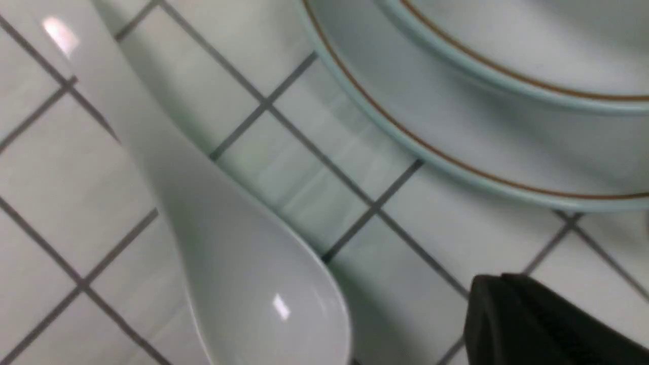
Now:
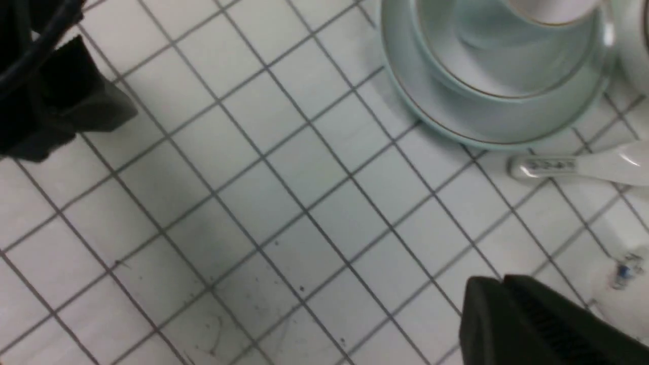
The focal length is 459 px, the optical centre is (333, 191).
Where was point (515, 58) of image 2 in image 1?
out of view
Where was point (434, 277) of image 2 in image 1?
out of view
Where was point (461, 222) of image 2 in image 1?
out of view
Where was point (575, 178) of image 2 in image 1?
out of view
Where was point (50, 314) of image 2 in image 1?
out of view
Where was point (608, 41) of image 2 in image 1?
out of view
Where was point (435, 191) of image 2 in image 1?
hidden
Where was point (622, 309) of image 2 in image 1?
out of view
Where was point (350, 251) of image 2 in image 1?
out of view
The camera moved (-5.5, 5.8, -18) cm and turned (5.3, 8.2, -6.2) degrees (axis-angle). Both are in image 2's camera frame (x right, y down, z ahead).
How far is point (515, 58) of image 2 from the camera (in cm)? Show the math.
In image 1: out of view, so can't triangulate
Depth ≈ 29.6 cm
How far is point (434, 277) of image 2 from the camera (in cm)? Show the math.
In image 1: out of view, so can't triangulate
Depth ≈ 32.4 cm
